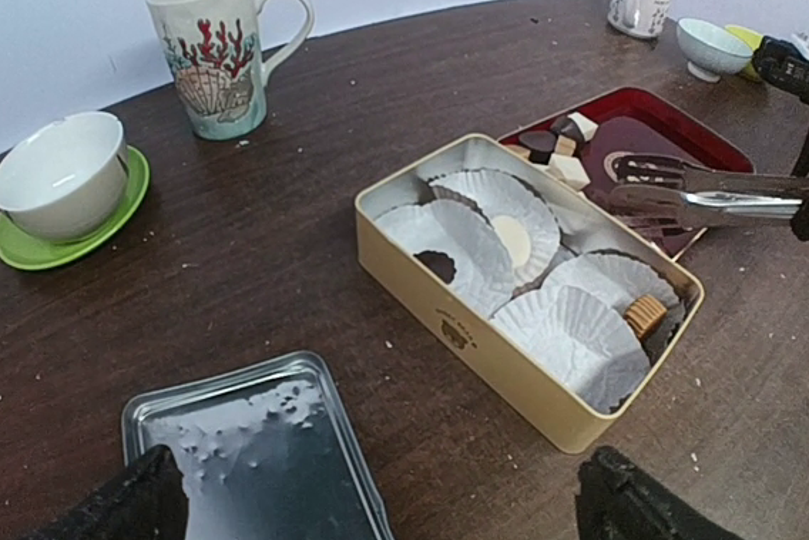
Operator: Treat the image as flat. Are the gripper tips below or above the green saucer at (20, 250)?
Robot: below
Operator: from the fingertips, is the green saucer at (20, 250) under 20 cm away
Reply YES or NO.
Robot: NO
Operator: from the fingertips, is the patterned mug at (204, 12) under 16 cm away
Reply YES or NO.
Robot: NO
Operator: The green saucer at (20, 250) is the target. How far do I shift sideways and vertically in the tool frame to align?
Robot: left 28.7 cm, then down 5.2 cm
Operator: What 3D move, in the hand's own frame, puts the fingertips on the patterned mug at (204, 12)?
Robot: left 13.6 cm, then up 10.7 cm, then forward 29.8 cm
